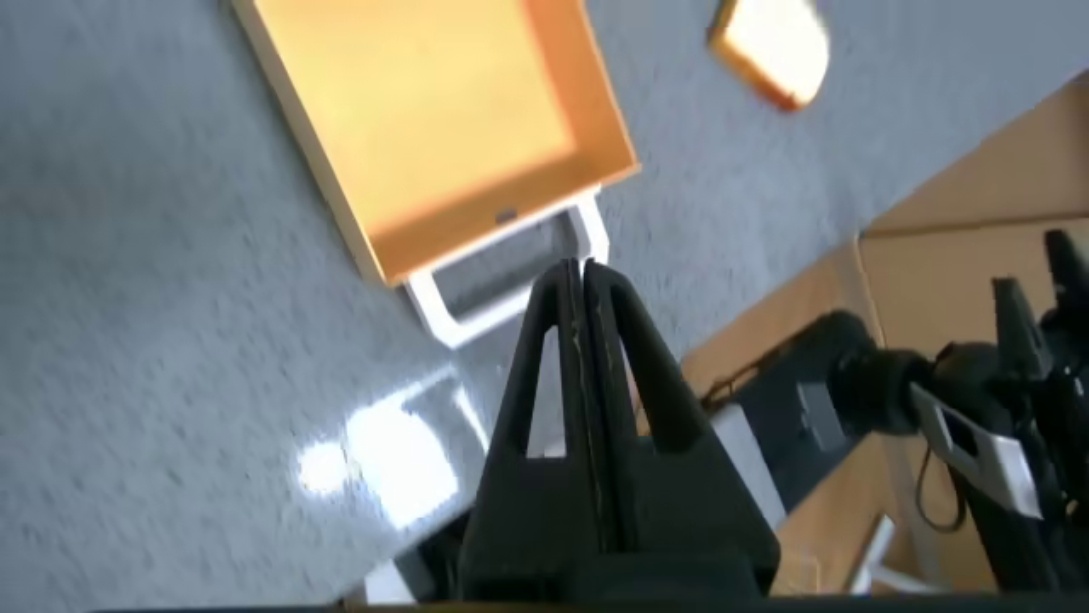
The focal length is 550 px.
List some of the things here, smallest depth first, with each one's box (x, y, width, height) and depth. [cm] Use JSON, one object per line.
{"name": "bread slice", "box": [710, 0, 120, 111], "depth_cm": 50.7}
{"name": "cardboard box", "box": [682, 75, 407, 519], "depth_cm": 170.3}

